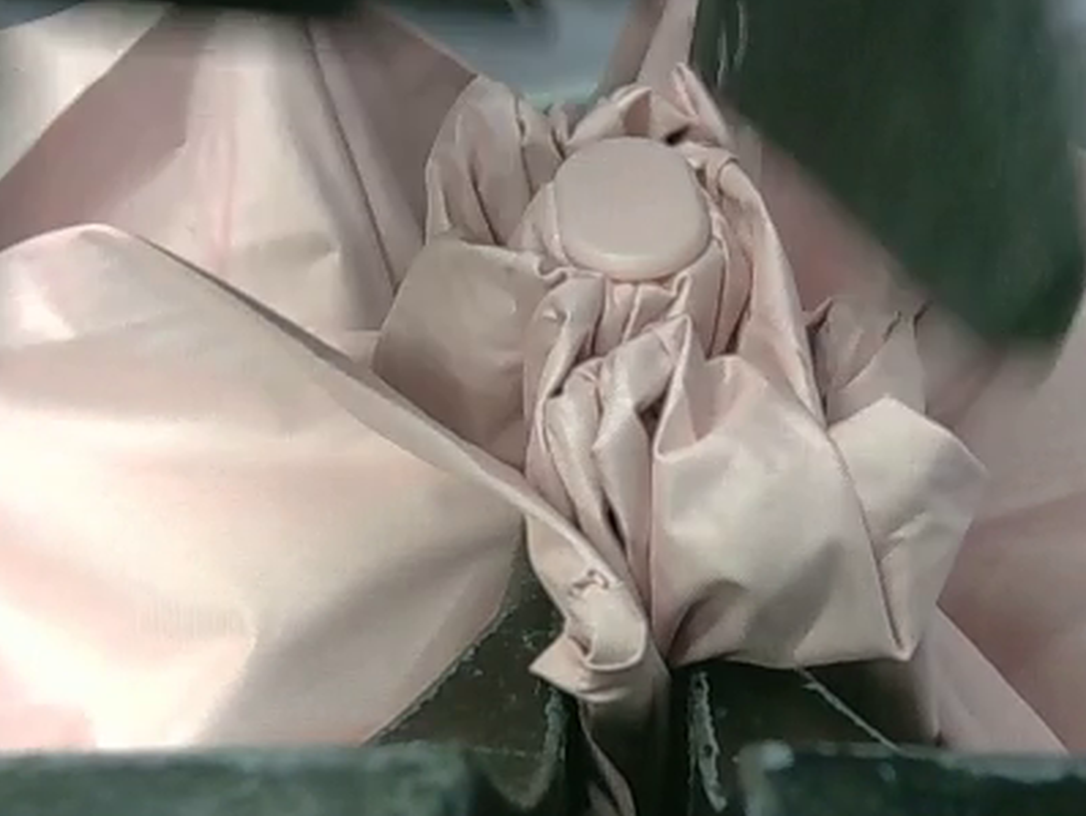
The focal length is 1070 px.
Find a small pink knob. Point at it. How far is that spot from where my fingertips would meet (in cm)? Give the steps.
Where the fingertips would meet: at (632, 550), depth ≈ 14.9 cm
Small pink knob: at (631, 208), depth ≈ 10.6 cm
Ahead = object depth − fingertip depth = 10.6 − 14.9 = -4.3 cm
Right of the fingertips ≈ 0.1 cm
Down from the fingertips ≈ -3.9 cm
Straight-line distance = √(ahead² + right² + down²) = √((-4.3)² + 0.1² + (-3.9)²) = 5.8 cm
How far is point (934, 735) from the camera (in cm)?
10.4
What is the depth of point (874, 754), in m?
0.04
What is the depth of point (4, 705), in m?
0.14
